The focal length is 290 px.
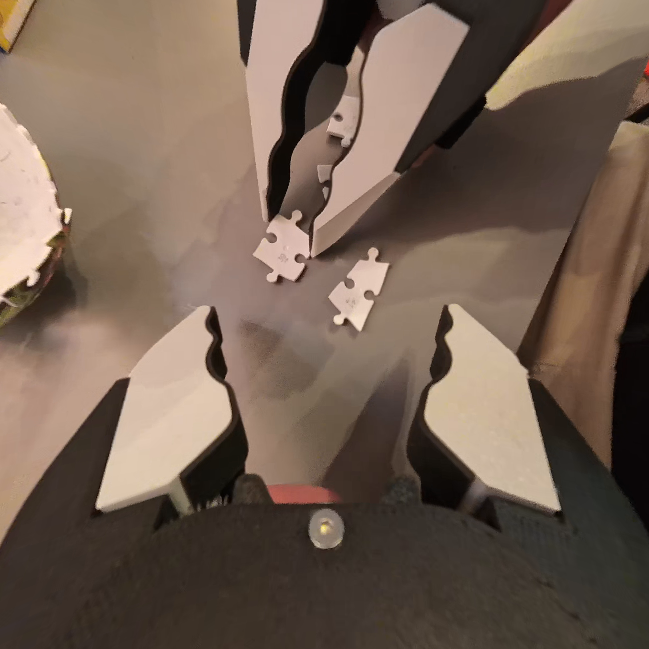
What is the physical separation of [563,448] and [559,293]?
157 mm

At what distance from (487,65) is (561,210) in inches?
4.98

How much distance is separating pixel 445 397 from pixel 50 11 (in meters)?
0.307

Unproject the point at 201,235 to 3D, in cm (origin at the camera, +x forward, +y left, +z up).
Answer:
(16.5, 6.8, 5.0)

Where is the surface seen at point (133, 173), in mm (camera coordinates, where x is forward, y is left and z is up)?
(169, 109, 86)

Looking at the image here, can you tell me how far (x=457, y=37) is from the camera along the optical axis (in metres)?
0.081

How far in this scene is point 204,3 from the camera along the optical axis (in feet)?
0.599

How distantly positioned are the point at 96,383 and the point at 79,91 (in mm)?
171

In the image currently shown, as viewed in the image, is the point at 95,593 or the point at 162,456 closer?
the point at 95,593

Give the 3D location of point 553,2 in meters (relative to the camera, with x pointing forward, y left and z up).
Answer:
(0.092, -0.072, 0.101)

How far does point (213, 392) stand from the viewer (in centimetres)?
8.0

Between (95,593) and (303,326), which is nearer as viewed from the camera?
(95,593)

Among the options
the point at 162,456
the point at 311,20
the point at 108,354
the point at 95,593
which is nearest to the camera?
the point at 95,593

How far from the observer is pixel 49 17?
18.0 centimetres

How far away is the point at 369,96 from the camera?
99mm

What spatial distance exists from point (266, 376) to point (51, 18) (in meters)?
0.253

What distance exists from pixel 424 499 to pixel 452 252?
13.3 centimetres

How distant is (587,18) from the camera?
18.3cm

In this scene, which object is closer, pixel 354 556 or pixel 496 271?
pixel 354 556

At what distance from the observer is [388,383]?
156 mm

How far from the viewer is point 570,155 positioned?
172 millimetres

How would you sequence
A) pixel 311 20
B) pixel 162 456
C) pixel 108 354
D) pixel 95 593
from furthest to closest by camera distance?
1. pixel 108 354
2. pixel 311 20
3. pixel 162 456
4. pixel 95 593

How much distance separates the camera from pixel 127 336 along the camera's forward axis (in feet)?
0.518
